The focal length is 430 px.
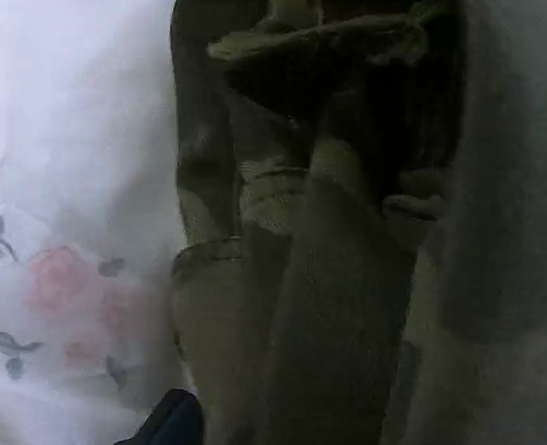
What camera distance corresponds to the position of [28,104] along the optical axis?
0.14 meters

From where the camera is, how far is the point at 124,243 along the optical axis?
0.14m

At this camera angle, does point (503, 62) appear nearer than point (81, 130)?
Yes

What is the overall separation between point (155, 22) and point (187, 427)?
0.488 feet

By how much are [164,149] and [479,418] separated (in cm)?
12.7

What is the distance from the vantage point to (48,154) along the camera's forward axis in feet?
0.46

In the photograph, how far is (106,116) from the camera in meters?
0.15

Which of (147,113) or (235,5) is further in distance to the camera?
(147,113)

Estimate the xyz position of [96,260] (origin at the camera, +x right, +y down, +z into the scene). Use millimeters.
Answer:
(-57, 10, 131)

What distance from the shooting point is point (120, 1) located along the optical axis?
0.534ft

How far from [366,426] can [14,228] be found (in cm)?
12.5

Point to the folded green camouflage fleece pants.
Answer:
(483, 259)

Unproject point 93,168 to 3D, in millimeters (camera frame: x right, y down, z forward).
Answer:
(-63, -19, 141)

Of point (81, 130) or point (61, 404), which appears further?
point (81, 130)

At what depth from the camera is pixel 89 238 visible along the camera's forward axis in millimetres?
133

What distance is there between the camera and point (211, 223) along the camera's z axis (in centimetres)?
13.0

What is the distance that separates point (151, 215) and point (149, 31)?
7.8 centimetres

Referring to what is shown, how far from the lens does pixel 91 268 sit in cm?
13.0
